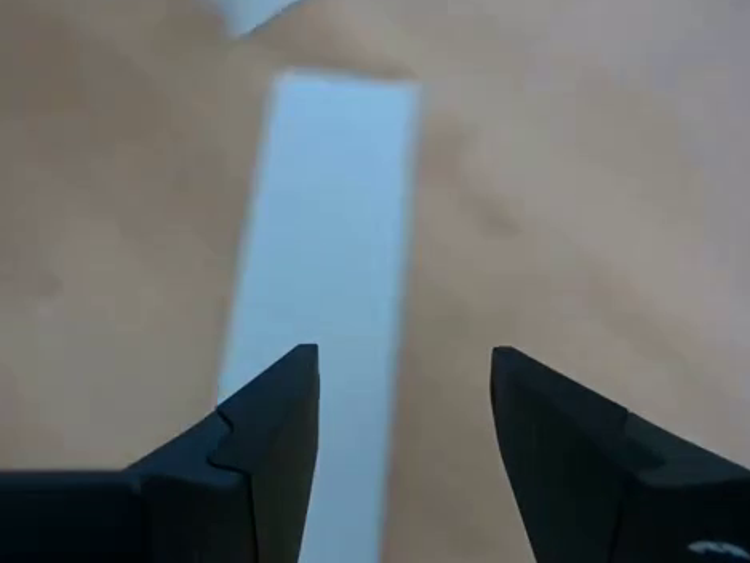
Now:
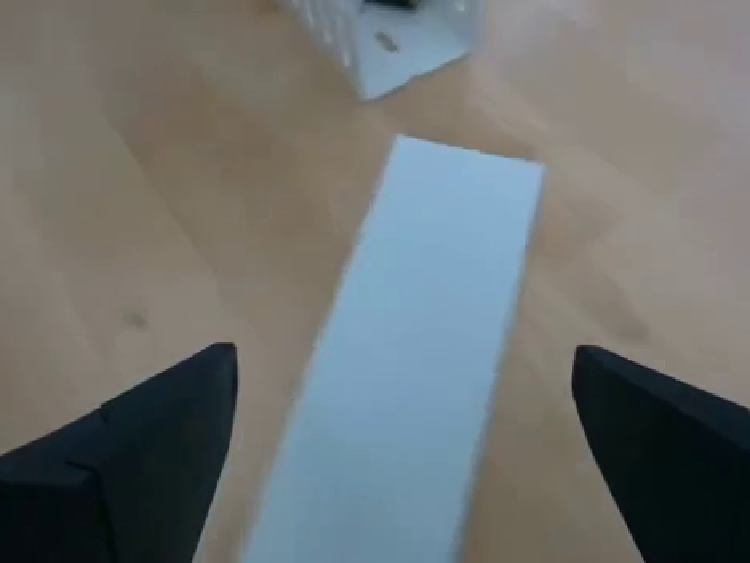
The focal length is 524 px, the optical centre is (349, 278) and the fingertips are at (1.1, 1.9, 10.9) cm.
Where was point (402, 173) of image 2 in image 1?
[291, 113]
